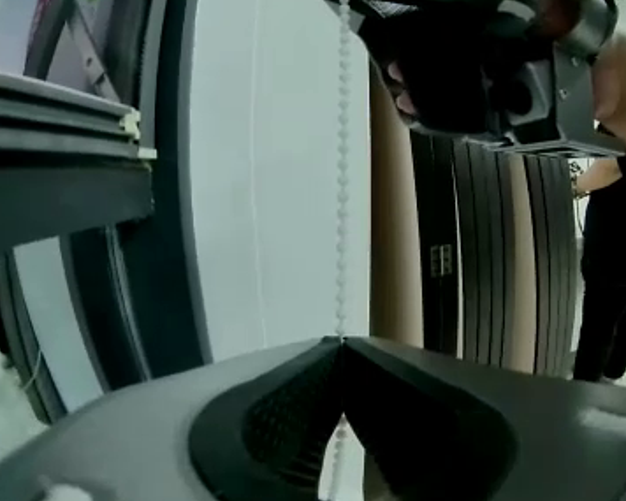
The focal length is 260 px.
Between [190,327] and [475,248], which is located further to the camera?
[475,248]

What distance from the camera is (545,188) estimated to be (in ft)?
1.48

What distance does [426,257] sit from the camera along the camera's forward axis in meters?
0.40

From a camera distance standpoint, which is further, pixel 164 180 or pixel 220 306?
pixel 220 306

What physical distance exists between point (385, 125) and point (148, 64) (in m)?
0.33

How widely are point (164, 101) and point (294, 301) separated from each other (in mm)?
320

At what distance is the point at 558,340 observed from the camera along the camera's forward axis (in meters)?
0.54

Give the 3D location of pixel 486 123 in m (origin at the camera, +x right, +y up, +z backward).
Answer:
(0.106, 0.075, -0.130)

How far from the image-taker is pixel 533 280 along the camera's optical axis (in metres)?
0.50

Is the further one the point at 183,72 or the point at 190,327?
the point at 190,327

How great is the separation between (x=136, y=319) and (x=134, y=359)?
0.09m

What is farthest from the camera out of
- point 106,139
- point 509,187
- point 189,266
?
point 509,187

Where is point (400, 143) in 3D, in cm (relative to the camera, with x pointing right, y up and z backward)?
(13.0, 15.9, -36.0)

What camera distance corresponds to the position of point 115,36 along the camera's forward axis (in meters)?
0.23

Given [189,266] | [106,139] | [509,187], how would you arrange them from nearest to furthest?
1. [106,139]
2. [189,266]
3. [509,187]

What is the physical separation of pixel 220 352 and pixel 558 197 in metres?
0.75

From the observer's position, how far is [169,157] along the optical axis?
30.7 centimetres

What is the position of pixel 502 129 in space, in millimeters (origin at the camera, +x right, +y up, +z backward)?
(115, 72, -127)

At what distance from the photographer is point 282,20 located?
0.908 ft

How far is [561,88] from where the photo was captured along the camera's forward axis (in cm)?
8.1

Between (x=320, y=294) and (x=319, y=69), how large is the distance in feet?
0.99

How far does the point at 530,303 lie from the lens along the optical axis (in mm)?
518

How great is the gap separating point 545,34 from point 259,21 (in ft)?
1.14
